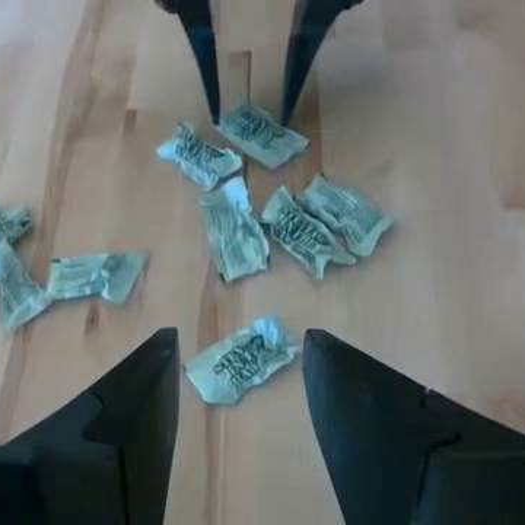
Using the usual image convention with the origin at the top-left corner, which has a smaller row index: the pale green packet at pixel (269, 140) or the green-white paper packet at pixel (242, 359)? the pale green packet
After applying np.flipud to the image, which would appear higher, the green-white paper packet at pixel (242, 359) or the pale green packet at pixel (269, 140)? the green-white paper packet
